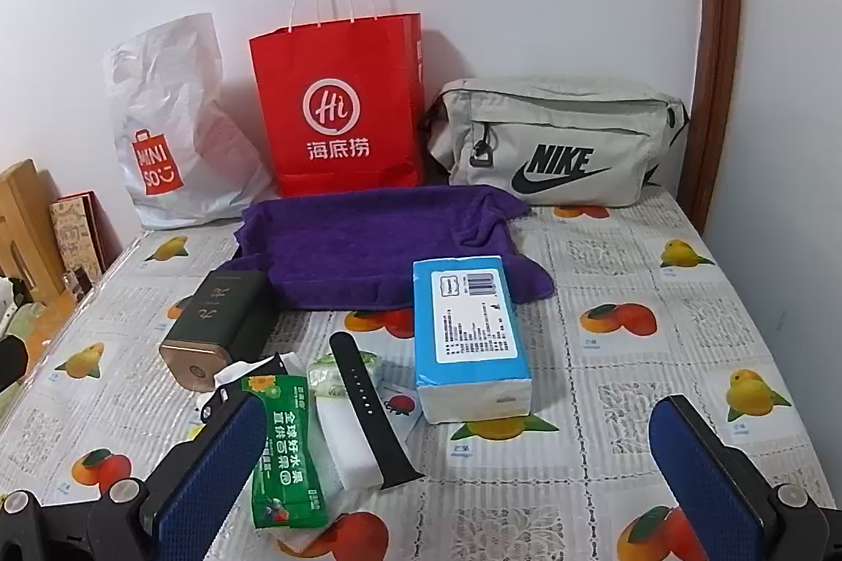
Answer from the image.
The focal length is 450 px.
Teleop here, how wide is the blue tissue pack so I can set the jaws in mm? 86mm
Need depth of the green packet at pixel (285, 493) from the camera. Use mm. 277mm
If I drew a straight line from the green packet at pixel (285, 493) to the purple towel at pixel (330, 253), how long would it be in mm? 343mm
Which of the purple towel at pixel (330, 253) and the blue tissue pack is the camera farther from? the purple towel
